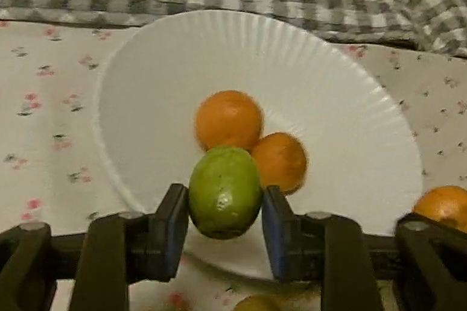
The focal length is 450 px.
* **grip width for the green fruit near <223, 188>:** 24 millimeters
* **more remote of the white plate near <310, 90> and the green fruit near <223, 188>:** the white plate
